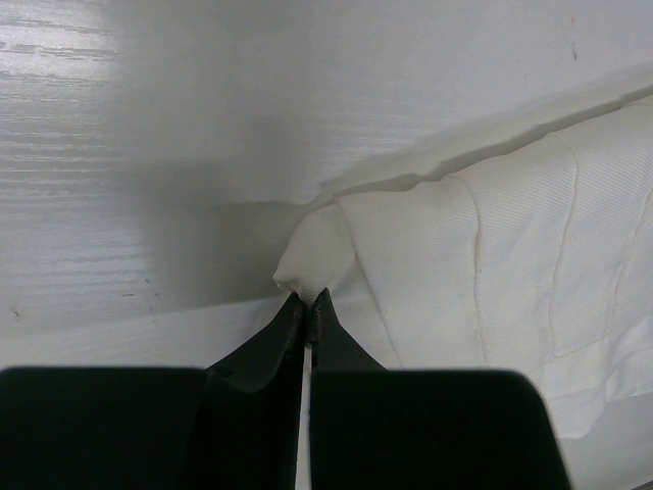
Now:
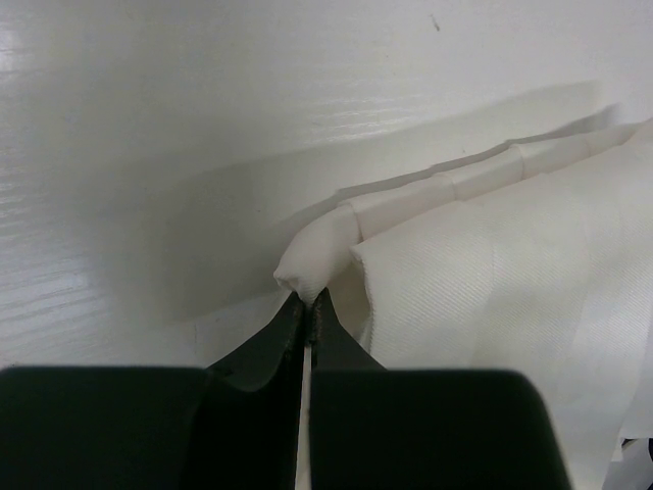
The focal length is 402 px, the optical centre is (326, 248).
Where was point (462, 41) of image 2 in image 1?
[595, 72]
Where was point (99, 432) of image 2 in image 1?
on the gripper
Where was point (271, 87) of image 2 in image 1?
[422, 87]
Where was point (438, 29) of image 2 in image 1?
[575, 58]
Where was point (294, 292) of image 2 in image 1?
on the gripper
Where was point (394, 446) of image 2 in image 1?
on the gripper
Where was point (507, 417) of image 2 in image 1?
on the gripper
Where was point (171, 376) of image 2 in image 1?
on the gripper
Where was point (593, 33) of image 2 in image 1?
out of view
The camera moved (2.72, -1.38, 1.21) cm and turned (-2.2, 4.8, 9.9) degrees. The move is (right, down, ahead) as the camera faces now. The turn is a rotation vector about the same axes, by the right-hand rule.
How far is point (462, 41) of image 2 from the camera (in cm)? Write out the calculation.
In image 1: (595, 72)
Lens distortion: small
Corrected for the turn = (595, 72) rotated by (2.2, -4.8, -9.9) degrees = (520, 22)
Shift in x = 520 - 462 = 58 px
Pixels from centre = 520 - 326 = 194 px
Depth = (focal length · move right - pixels from centre · move ahead) / shift = (402 · 2.72 - 194 · 1.21) / 58 = (1093.44 - 234.74) / 58 = 858.7 / 58 = 14.8 cm
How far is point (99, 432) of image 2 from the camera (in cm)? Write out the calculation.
In image 1: it moves with the camera, so can't triangulate
Estimated depth ≈ 3.1 cm
